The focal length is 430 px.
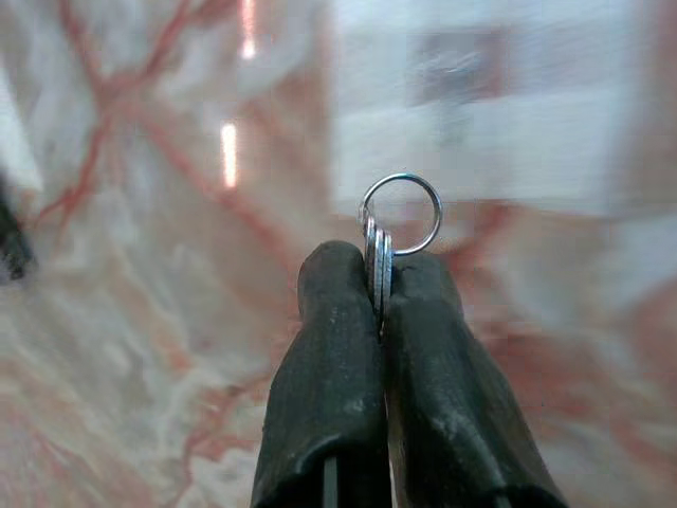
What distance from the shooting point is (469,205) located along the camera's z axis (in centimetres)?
13.8

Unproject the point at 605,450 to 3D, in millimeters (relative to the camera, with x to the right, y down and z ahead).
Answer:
(93, 69, 148)

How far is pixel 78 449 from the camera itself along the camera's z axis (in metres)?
0.341

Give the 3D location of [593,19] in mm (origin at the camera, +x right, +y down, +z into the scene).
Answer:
(65, -59, 108)

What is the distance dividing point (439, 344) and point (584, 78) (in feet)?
0.308

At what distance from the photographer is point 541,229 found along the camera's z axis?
131 millimetres

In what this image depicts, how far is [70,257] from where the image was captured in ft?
0.795

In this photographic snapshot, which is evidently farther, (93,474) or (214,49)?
(93,474)

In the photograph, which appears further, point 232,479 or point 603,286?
point 232,479

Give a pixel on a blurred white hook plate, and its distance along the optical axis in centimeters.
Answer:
(476,127), 12.9 centimeters

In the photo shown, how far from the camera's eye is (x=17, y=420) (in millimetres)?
377

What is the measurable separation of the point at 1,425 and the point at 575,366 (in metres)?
0.490

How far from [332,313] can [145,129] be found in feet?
0.513

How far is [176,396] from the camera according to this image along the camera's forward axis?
24.9 cm

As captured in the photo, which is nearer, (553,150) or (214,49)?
(553,150)

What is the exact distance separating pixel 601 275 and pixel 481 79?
6.9 cm

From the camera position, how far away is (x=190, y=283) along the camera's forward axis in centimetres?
20.8

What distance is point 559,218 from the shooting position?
0.420 feet
